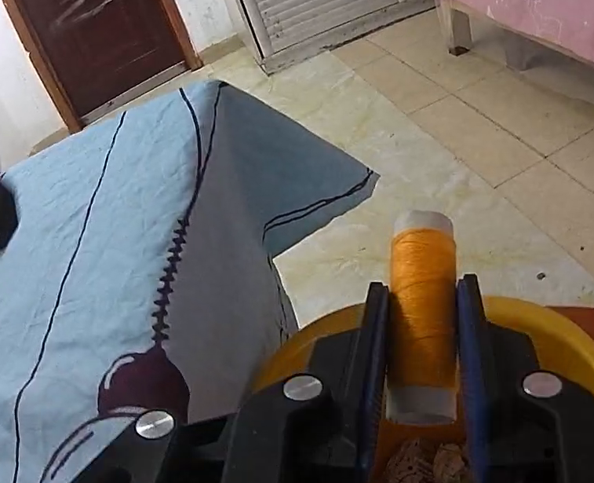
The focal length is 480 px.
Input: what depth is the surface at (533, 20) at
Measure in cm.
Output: 119.3 cm.
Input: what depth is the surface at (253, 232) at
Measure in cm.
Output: 38.8 cm.
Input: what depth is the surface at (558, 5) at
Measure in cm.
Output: 106.7 cm.
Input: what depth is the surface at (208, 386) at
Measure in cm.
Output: 21.6 cm.
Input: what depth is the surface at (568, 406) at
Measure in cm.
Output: 6.9 cm.
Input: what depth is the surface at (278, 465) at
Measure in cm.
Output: 7.0 cm.
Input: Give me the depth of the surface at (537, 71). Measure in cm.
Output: 144.7 cm.
